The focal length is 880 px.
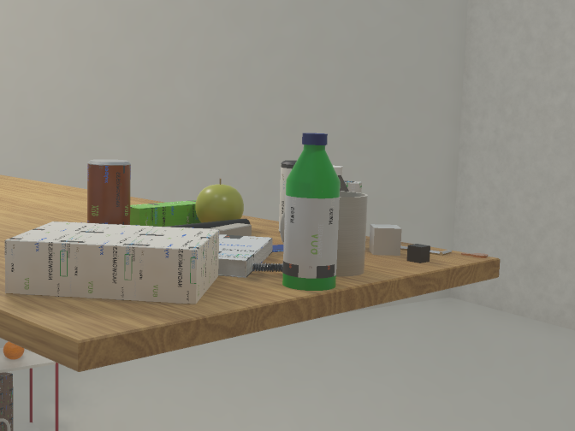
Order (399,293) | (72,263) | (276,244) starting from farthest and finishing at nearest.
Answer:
(276,244), (399,293), (72,263)

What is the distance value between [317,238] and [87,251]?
0.27m

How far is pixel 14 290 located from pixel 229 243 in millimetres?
346

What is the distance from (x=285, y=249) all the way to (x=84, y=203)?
837 mm

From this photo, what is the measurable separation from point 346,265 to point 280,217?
35.1cm

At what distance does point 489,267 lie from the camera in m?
1.29

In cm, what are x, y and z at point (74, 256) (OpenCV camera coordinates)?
(-23.2, 4.5, 95.0)

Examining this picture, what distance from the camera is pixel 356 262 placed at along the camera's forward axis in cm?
113.8

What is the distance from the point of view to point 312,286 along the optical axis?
103.8 centimetres

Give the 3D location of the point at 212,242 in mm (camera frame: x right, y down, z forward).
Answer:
(-89, 32, 1041)

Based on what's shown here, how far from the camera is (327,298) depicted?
1.04 m

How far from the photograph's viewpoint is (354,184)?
4.727ft

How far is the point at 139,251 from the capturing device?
3.094 feet

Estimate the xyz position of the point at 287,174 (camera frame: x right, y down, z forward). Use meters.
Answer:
(0.001, -0.068, 1.441)

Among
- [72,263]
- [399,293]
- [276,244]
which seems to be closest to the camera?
[72,263]

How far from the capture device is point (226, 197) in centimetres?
146.3

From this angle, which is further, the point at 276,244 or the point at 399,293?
the point at 276,244

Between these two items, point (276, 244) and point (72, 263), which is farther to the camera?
point (276, 244)

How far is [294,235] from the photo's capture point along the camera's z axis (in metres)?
1.04

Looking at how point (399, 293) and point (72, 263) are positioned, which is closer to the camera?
point (72, 263)

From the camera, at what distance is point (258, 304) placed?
961 mm

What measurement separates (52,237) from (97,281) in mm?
82

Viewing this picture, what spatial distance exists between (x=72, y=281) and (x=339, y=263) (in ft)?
1.15
